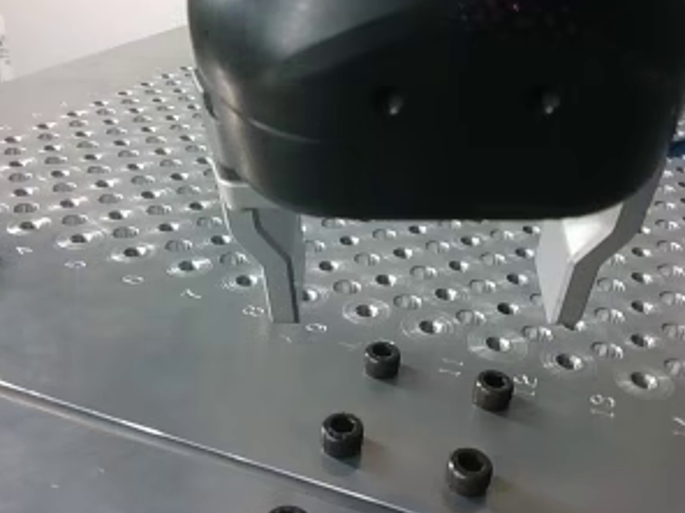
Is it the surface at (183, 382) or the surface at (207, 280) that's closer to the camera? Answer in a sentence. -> Pretty sure it's the surface at (183, 382).
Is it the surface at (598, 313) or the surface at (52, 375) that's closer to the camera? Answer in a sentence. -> Pretty sure it's the surface at (52, 375).
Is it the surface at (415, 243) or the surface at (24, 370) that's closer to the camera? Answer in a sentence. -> Pretty sure it's the surface at (24, 370).
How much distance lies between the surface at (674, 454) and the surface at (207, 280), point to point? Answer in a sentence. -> I'd say 140 millimeters.
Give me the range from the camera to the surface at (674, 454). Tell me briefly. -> 165 millimeters from the camera.
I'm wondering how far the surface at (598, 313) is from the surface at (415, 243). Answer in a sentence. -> It comes to 67 millimeters.
